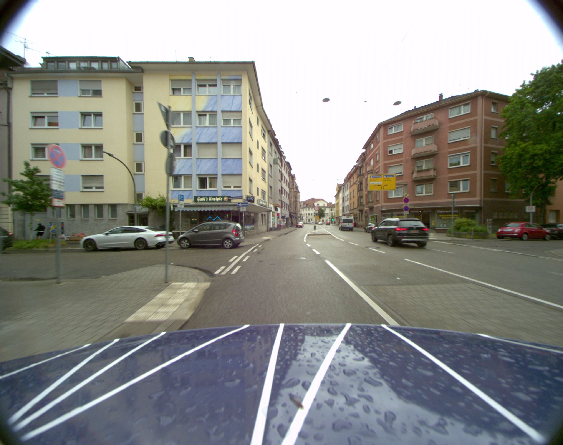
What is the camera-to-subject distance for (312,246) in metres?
15.1

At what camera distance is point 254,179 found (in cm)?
2097

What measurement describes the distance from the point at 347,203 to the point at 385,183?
42980mm

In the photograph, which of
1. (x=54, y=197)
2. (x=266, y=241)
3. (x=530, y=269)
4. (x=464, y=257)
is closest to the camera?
(x=54, y=197)

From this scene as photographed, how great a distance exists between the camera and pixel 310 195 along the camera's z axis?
2286cm

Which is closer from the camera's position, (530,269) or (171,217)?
(530,269)

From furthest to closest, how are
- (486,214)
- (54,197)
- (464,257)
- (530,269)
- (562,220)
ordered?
(562,220) → (486,214) → (464,257) → (530,269) → (54,197)

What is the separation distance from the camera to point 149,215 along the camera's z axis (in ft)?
57.2

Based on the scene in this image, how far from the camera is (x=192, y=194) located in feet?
56.2

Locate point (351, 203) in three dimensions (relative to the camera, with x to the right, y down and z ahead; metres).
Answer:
(19.55, -6.06, 55.93)

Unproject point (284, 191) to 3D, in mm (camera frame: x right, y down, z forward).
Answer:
(424, -7020, 41595)

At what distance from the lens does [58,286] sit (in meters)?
5.69

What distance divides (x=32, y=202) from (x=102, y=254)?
81.6ft

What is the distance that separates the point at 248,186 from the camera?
1756cm

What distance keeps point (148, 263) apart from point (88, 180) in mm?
15601

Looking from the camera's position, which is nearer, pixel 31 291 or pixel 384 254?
pixel 31 291

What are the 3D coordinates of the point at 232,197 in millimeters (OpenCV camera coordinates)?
(-4371, -2317, 17108)

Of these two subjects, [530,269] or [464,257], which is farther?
[464,257]

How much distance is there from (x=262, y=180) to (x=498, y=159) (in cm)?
2594

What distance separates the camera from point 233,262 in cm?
813

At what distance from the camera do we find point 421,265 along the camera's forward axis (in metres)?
8.10

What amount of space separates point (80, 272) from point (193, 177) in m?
11.5

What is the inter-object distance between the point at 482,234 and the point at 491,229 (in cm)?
574
